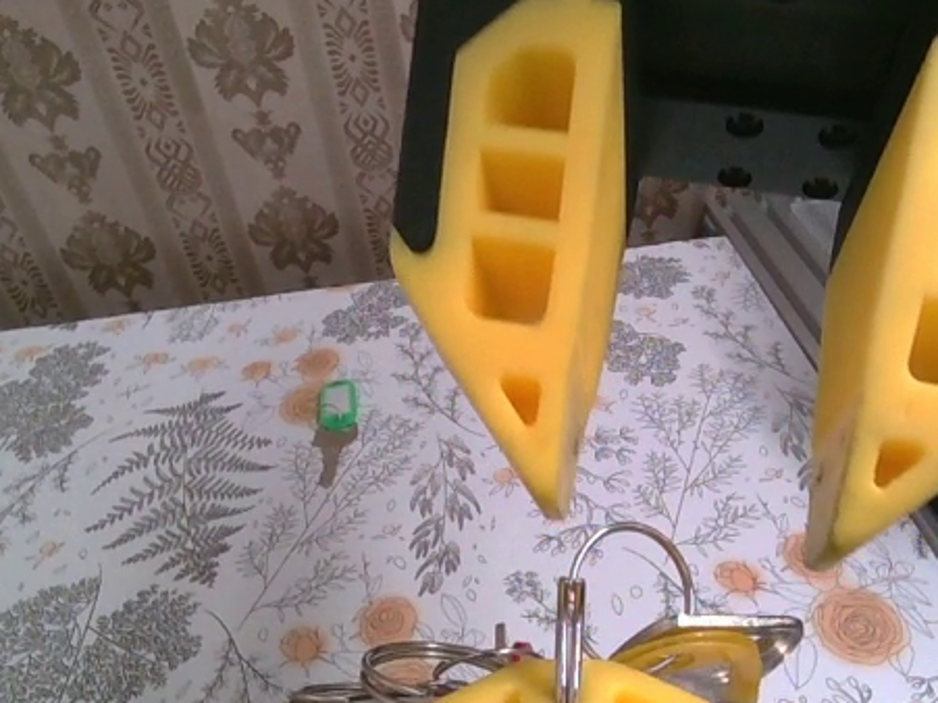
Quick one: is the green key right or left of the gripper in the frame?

left

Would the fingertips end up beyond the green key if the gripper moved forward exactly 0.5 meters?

Yes

